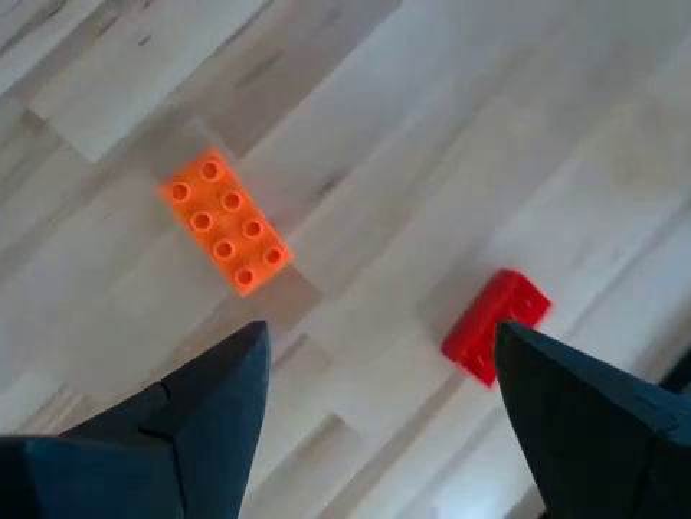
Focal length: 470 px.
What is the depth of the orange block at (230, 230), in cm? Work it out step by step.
Physical size: about 6.3 cm
Edge pixels: (185, 166), (266, 280)
Size in the image = sqrt((266 - 185)^2 + (280 - 166)^2) = 140 px
Distance = focal length * physical size / size in the image = 470 * 6.3 / 140 = 21.1 cm
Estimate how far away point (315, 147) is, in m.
0.240
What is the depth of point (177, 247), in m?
0.229
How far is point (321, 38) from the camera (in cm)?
23.0
